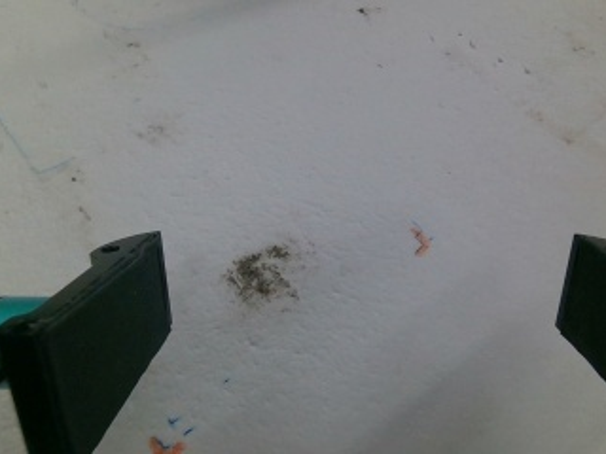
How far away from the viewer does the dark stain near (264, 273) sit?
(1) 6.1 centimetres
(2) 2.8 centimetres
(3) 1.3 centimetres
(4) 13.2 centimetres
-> 4
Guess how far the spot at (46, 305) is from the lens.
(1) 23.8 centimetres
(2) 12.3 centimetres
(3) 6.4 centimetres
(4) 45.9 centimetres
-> 3
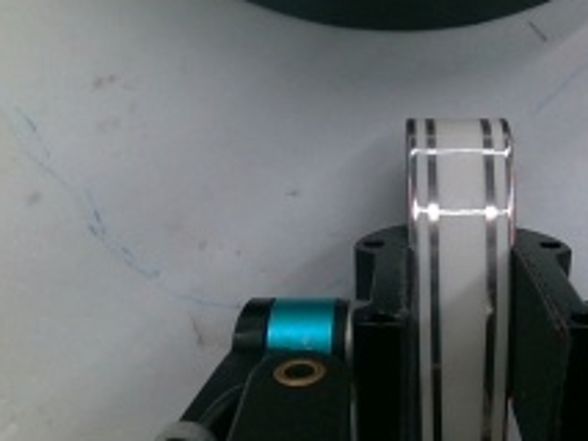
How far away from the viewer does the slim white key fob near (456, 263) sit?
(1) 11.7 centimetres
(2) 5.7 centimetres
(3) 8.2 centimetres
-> 3
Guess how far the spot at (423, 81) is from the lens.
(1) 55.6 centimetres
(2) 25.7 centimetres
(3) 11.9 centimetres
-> 3
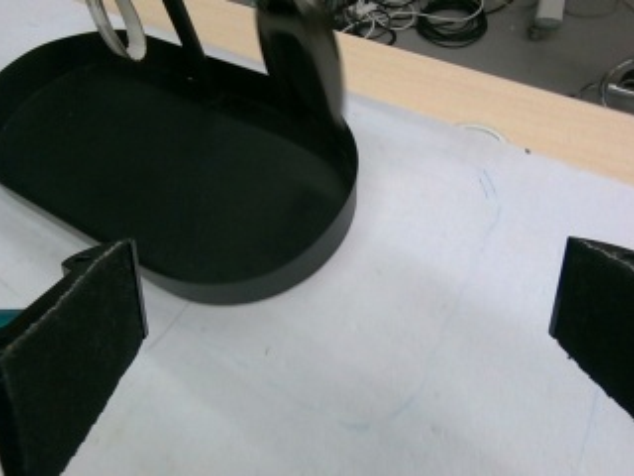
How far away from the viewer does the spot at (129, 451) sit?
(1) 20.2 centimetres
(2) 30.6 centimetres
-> 1
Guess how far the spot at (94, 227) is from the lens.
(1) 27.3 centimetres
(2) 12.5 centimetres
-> 1
